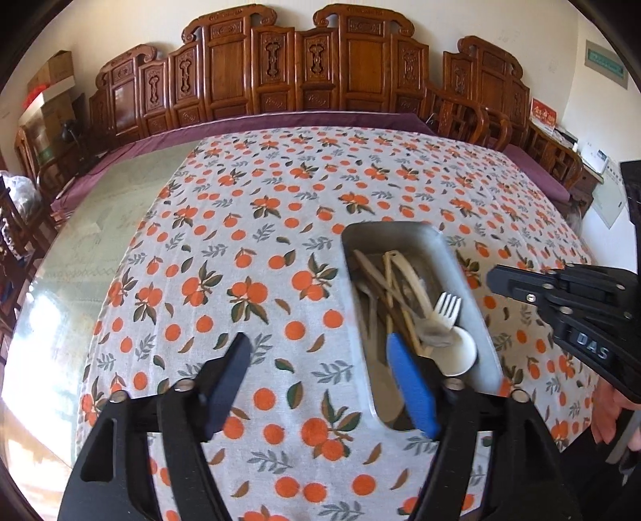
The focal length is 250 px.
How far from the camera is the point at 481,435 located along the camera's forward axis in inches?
6.58

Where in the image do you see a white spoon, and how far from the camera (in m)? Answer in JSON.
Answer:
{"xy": [462, 354], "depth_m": 0.197}

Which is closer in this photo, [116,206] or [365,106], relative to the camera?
[116,206]

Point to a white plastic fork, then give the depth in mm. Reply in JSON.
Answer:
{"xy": [447, 306], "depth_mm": 228}

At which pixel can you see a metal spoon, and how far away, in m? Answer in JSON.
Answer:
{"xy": [434, 332], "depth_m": 0.222}

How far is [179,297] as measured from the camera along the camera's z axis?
0.868 feet

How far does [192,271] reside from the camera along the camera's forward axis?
0.289 m

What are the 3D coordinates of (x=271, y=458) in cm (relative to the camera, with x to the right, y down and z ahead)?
(-4.2, 16.1, 16.6)

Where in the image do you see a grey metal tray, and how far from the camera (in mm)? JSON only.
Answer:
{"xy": [400, 225], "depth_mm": 270}

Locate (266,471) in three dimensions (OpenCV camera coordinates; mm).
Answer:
(-47, 172, 158)

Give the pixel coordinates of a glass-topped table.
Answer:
(92, 249)

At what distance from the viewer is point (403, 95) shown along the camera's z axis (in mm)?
1000

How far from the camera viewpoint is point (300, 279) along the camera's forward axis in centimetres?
28.4

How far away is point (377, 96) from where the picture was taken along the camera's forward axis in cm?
101.3

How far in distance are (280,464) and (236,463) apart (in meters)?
0.040

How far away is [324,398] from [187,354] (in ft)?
0.484

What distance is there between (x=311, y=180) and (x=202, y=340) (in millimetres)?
313

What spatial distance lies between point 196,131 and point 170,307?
1.078m

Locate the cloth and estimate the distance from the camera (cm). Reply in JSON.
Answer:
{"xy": [261, 224], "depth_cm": 34.1}

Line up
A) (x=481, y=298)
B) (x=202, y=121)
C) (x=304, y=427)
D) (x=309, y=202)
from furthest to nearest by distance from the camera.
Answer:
(x=202, y=121), (x=309, y=202), (x=481, y=298), (x=304, y=427)

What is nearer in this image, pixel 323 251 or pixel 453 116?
pixel 323 251

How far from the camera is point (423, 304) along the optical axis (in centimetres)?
23.9

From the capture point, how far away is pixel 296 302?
265 mm
